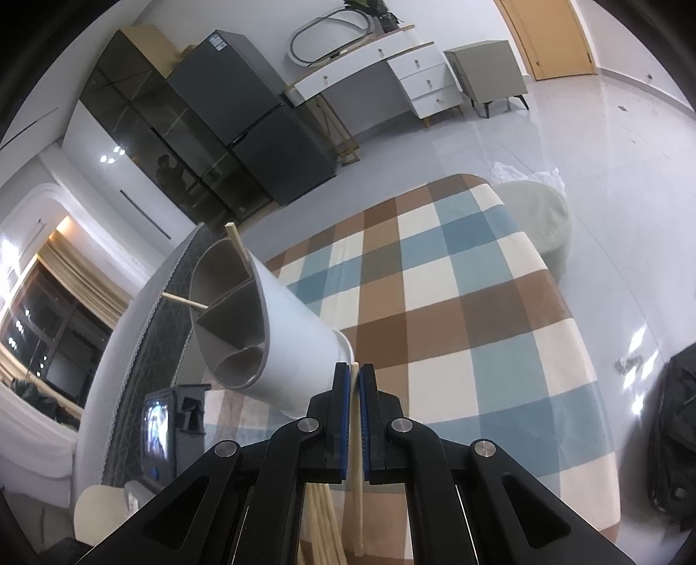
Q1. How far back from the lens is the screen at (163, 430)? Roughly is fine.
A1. 14 centimetres.

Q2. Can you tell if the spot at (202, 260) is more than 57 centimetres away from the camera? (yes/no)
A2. No.

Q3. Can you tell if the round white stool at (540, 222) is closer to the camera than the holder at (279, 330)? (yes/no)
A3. No.

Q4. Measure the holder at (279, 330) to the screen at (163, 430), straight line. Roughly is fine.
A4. 12 centimetres.

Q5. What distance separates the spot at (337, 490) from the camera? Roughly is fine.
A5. 21 centimetres.

